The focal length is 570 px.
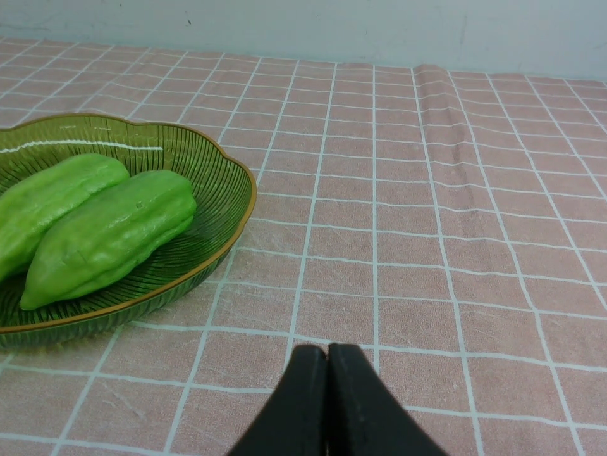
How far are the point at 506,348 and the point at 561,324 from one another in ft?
0.150

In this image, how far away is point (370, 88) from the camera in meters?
0.672

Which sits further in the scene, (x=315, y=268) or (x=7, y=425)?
(x=315, y=268)

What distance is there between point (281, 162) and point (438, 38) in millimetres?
324

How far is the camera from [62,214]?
345 mm

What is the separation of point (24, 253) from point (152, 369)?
102 millimetres

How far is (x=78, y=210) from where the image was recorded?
34.1 cm

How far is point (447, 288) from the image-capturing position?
374 mm

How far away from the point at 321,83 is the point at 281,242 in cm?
33.0

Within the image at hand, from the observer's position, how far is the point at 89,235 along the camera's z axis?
0.321 m

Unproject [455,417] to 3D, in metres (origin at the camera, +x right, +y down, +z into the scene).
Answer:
(0.077, 0.096, 0.289)

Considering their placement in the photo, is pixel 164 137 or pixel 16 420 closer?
pixel 16 420

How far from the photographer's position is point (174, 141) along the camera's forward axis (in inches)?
17.77

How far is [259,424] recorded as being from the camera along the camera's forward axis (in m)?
0.084

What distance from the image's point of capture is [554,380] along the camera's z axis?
0.312 m

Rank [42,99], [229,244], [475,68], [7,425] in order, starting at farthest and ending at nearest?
[475,68]
[42,99]
[229,244]
[7,425]

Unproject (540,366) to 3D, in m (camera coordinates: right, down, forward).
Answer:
(0.133, 0.078, 0.321)

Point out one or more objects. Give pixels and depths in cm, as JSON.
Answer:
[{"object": "green plate", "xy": [220, 189], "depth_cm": 42.0}]
